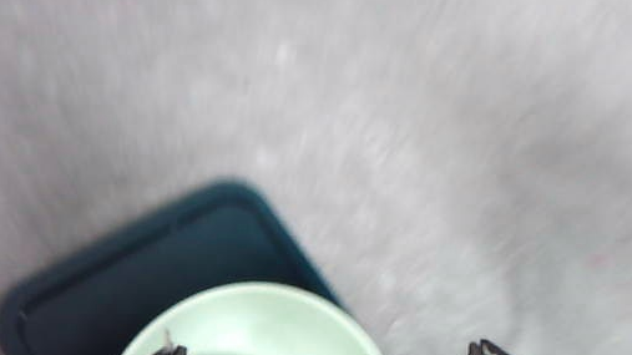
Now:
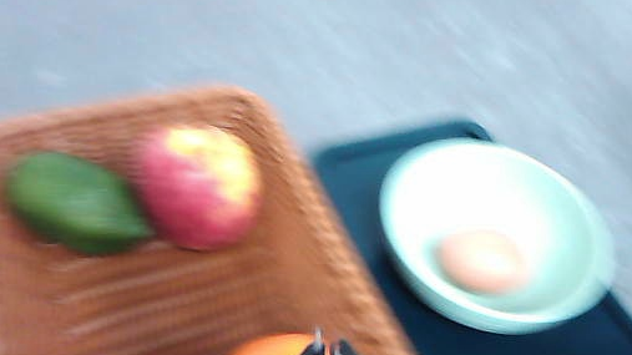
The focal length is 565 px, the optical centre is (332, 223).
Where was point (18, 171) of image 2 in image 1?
out of view
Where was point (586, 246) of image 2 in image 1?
out of view
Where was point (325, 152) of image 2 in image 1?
[19, 291]
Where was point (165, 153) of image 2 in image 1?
out of view
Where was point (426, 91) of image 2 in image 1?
[175, 131]
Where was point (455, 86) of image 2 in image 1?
[217, 113]
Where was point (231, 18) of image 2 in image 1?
out of view
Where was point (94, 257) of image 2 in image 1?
out of view
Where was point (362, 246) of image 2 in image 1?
out of view
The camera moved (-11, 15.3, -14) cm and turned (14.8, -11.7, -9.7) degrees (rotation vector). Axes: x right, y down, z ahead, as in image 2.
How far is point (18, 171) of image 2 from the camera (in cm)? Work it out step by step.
In image 1: out of view, so can't triangulate
Estimated depth ≈ 33.3 cm
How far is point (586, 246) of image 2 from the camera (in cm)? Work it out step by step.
In image 1: out of view, so can't triangulate
Estimated depth ≈ 37.5 cm
